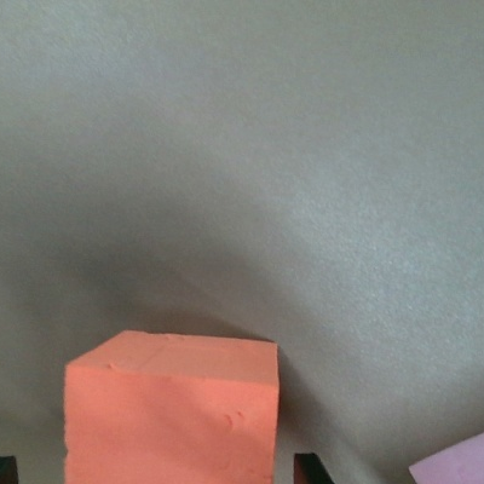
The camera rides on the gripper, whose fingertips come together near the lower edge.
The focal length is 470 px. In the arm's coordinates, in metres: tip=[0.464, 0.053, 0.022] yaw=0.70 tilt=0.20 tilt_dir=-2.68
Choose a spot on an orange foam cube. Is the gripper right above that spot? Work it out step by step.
Orange foam cube: pixel (170, 454)
Spot straight below the gripper: (157, 462)
Error right in the image ≈ 0.013 m
Error up in the image ≈ 0.018 m
Image right, in the arm's axes = (cos(yaw), sin(yaw)) = (cos(0.70), sin(0.70)) = (0.765, 0.644)
Image up, in the arm's axes = (-sin(yaw), cos(yaw)) = (-0.644, 0.765)
Move = error right × image right + error up × image up = 0.013 × (0.765, 0.644) + 0.018 × (-0.644, 0.765) = (-0.002, 0.022) m
Goal = tip + move = (0.464, 0.053) + (-0.002, 0.022) = (0.462, 0.075) m
Length of the move = √((-0.002)² + 0.022²) = 0.022 m
Lined up (within 0.02 m)? 0.022 ≥ 0.02, so no
